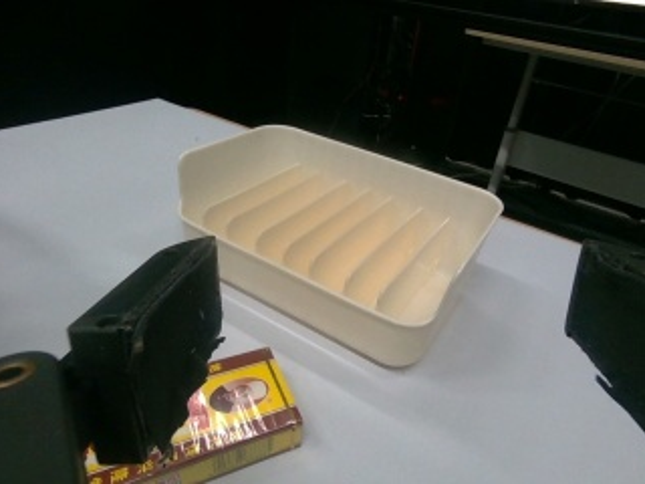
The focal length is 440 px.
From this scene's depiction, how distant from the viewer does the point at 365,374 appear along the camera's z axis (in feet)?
0.98

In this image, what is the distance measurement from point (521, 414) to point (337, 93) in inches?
62.60

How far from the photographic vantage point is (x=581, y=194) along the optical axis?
200.6cm

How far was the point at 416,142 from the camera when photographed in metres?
2.36

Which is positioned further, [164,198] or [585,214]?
[585,214]

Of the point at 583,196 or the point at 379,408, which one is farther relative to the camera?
the point at 583,196

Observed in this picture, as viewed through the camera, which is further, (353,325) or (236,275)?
(236,275)

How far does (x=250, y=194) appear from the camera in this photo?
37.5 cm

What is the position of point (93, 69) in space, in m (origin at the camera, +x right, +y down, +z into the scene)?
(-0.634, -0.480, 1.253)

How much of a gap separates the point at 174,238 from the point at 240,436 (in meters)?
0.24

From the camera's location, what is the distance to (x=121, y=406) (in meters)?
0.06

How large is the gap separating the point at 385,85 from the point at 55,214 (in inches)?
74.47

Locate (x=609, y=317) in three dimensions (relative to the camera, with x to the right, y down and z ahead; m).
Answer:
(0.053, 0.014, 0.077)

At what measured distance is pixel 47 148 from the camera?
22.13 inches

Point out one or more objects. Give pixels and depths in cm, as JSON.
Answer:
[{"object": "tray", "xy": [327, 293], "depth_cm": 28.9}, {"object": "box", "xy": [230, 410], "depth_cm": 24.0}]

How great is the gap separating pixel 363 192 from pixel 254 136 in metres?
0.12

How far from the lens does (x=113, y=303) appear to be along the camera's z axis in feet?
0.23

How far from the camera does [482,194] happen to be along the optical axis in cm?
34.3
